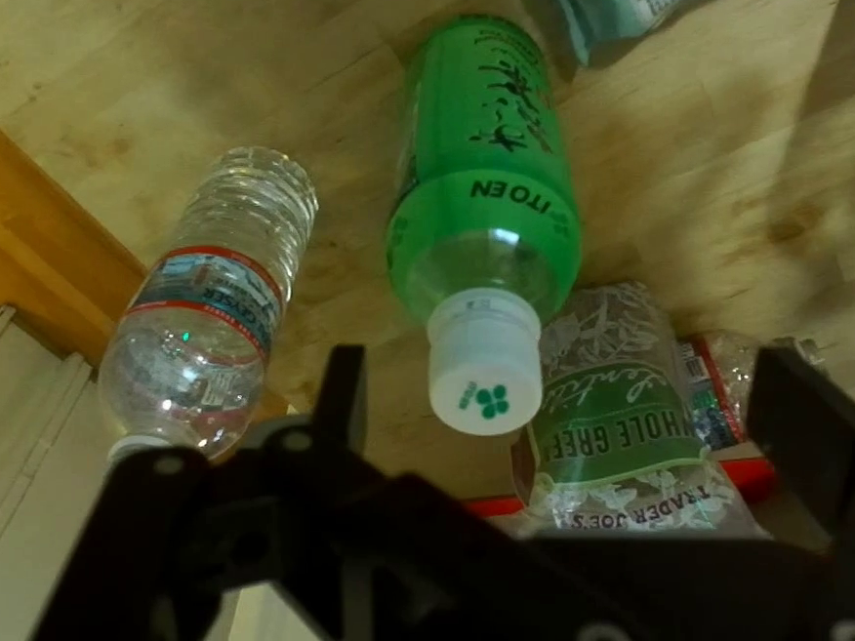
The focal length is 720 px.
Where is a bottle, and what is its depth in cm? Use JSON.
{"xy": [183, 366], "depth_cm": 26.7}
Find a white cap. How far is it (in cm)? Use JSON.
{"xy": [486, 322], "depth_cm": 18.8}
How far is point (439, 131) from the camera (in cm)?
24.3
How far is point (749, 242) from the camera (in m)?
0.404
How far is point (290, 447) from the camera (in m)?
0.113
